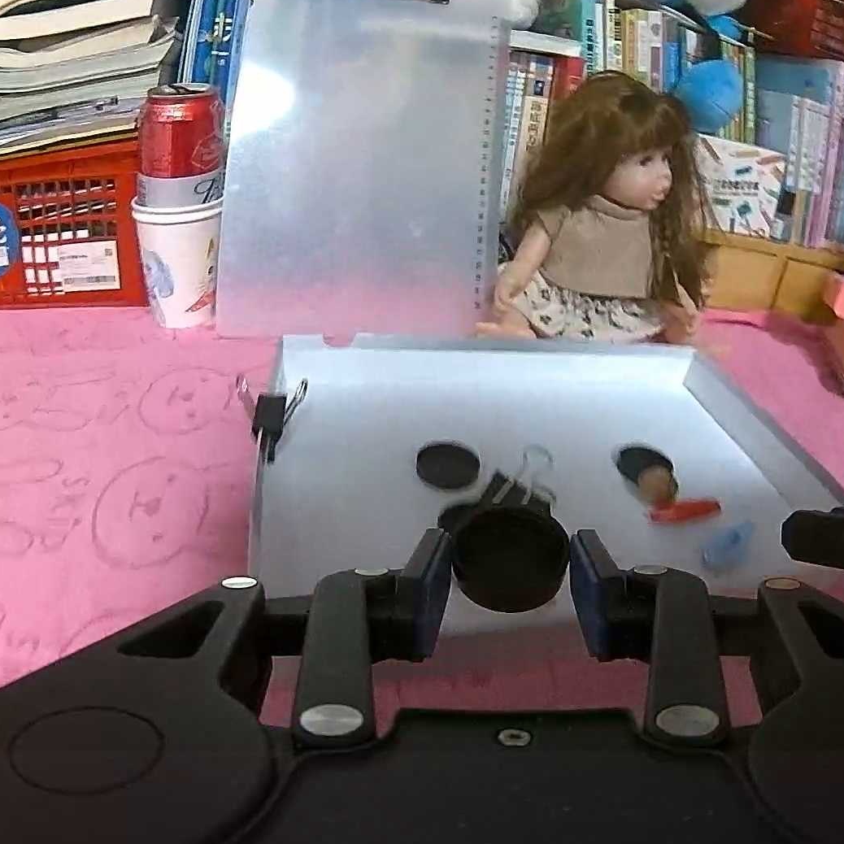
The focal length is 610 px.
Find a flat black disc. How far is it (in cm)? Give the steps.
Location: (446, 463)
Edges: (415, 467), (480, 467)
Size in the image = 480 − 415 = 65 px
Real size ≈ 3.3 cm
Depth = focal length × real size / size in the image = 610 × 3.3 / 65 = 31.0 cm
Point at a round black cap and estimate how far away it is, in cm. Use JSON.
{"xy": [510, 567], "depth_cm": 16.4}
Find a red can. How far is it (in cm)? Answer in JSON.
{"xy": [180, 137], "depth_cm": 34.0}
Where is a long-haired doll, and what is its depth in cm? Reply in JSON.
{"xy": [602, 228], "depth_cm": 47.8}
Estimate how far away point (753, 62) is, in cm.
56.1
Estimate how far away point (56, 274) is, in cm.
41.0
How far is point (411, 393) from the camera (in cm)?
37.5
